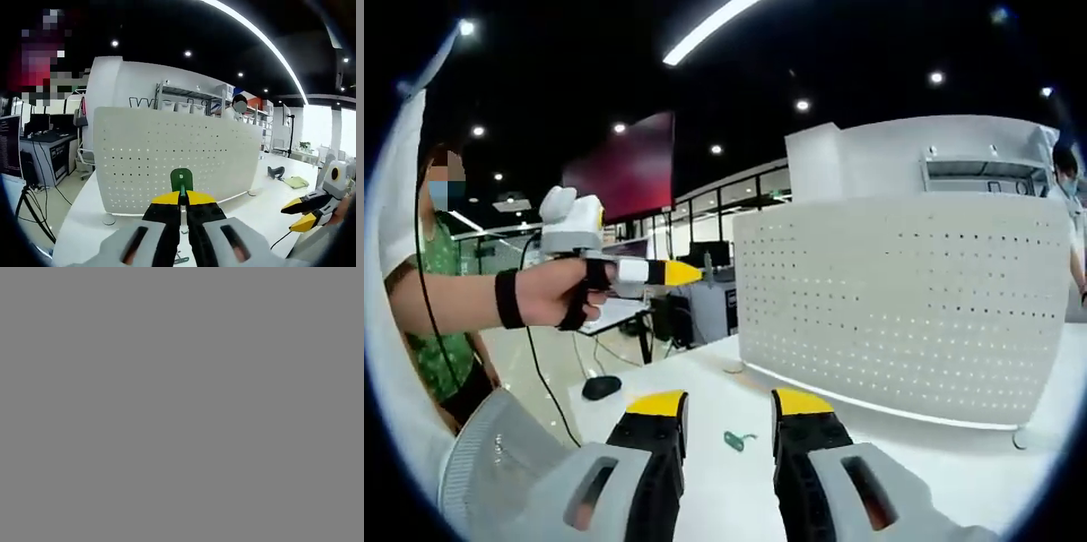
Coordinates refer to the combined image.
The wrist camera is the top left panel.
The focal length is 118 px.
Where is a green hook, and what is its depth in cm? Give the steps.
Pixel: (181, 179)
Endpoints: (171, 182), (192, 181)
Size in the image = √((192 − 171)² + (182 − 181)²) = 21 px
True size ≈ 2.2 cm
Distance = focal length × true size / size in the image = 118 × 2.2 / 21 = 12.4 cm
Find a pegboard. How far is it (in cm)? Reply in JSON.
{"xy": [167, 161], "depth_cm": 35.1}
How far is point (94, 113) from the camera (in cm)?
25.9
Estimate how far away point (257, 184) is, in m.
0.617
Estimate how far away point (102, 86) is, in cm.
191.3
